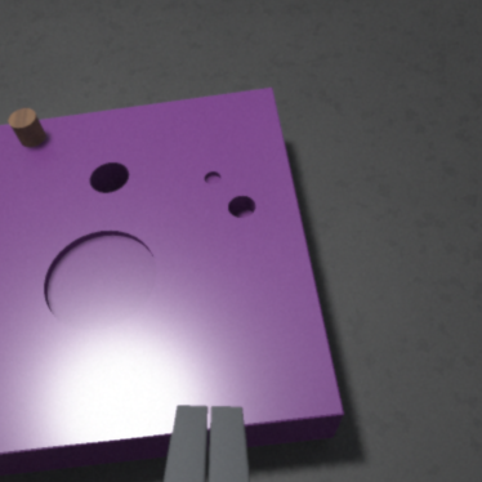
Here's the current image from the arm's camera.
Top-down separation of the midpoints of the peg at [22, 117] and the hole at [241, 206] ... 11 centimetres
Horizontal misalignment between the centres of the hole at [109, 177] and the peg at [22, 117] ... 5 centimetres
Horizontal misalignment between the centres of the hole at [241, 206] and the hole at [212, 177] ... 2 centimetres
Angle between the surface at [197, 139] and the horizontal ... 0 degrees
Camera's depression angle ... 56 degrees
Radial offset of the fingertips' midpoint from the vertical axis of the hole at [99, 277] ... 9 centimetres
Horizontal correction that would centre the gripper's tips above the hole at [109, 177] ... 14 centimetres
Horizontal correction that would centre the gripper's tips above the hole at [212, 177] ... 12 centimetres
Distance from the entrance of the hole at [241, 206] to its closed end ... 1 centimetre
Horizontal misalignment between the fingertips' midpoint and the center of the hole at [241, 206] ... 10 centimetres
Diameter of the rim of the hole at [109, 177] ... 2 centimetres
